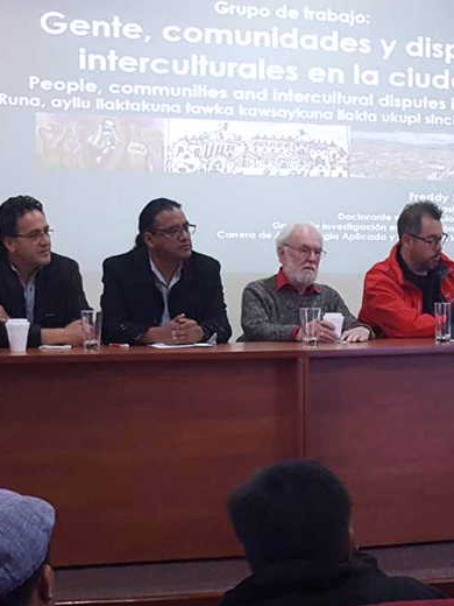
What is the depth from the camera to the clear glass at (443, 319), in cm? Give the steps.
Edge pixels: (443, 301), (442, 342)
Actual span across the line of sight ≈ 14.7 cm
Span in the image = √((443 − 442)² + (342 − 301)²) = 41 px
Focal length ≈ 950 px
Distance from the camera = focal length × actual span ÷ span in the image = 950 × 14.7 ÷ 41 = 340.6 cm
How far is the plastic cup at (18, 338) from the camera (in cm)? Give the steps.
Edge pixels: (17, 318), (17, 353)
Actual span across the line of sight ≈ 11.7 cm
Span in the image = 353 − 318 = 35 px
Distance from the camera = focal length × actual span ÷ span in the image = 950 × 11.7 ÷ 35 = 317.6 cm
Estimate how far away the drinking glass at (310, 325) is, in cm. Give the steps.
Edge pixels: (310, 307), (310, 344)
Actual span across the line of sight ≈ 13.4 cm
Span in the image = 344 − 307 = 37 px
Distance from the camera = focal length × actual span ÷ span in the image = 950 × 13.4 ÷ 37 = 344.1 cm
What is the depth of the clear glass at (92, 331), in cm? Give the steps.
Edge pixels: (91, 309), (90, 349)
Actual span across the line of sight ≈ 13.2 cm
Span in the image = √((91 − 90)² + (349 − 309)²) = 40 px
Distance from the camera = focal length × actual span ÷ span in the image = 950 × 13.2 ÷ 40 = 313.5 cm
